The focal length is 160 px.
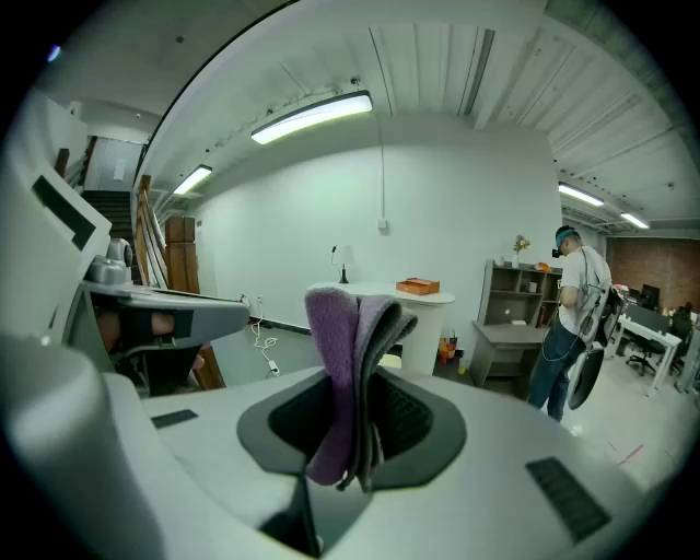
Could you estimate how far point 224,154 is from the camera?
1.851 metres

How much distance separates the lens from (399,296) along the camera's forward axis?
1097 mm

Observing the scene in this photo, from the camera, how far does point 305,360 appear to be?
1.616 m

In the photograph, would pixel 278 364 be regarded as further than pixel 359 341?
Yes

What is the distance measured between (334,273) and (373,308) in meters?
1.748

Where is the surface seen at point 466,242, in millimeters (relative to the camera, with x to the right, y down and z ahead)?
(1049, -392, 1301)

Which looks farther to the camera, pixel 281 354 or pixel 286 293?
pixel 286 293

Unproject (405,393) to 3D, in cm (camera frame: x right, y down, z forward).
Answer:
(2.7, 5.4, 7.1)

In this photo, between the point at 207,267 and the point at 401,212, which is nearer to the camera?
the point at 401,212

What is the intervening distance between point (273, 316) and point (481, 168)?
3.073 metres

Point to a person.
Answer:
(570, 318)

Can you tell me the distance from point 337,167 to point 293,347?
2122 millimetres

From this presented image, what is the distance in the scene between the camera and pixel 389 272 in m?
1.609

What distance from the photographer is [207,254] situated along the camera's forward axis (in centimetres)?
282.2

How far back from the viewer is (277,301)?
2.223m

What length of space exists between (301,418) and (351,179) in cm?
190.7

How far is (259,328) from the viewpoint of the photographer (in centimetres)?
227.3

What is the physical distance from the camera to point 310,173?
67.47 inches
